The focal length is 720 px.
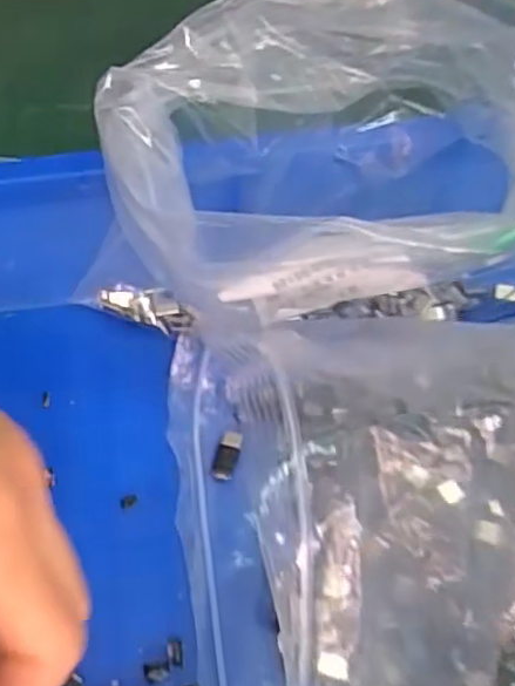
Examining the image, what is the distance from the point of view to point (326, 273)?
9.80 inches

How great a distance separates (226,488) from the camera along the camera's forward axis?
0.28 meters

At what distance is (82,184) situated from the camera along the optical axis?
0.29 meters

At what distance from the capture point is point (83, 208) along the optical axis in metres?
0.30

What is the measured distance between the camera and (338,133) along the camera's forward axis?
0.987ft

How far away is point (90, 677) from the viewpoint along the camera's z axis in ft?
0.77

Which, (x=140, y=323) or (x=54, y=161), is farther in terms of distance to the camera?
(x=140, y=323)

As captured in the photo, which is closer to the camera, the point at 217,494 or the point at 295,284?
the point at 295,284

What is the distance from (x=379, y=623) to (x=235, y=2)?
22.1 centimetres

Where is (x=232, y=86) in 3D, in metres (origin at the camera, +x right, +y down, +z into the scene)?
(-0.011, -0.092, 0.267)

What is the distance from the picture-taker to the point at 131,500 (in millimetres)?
276

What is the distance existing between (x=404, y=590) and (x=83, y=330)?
0.18 metres

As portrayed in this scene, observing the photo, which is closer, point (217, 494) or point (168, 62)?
point (168, 62)

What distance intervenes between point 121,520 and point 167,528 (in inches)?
0.78

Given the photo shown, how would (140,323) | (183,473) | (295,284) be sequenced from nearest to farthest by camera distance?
(295,284)
(183,473)
(140,323)

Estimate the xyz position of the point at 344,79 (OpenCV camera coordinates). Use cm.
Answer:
(3.2, -10.3, 30.0)

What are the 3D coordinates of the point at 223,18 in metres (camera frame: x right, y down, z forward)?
(-0.014, -0.114, 0.264)

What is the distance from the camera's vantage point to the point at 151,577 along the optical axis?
0.26 m

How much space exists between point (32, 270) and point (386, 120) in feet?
0.54

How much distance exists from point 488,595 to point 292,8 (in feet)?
0.71

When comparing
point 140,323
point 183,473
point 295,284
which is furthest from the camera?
point 140,323

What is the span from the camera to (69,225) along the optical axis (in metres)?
0.31
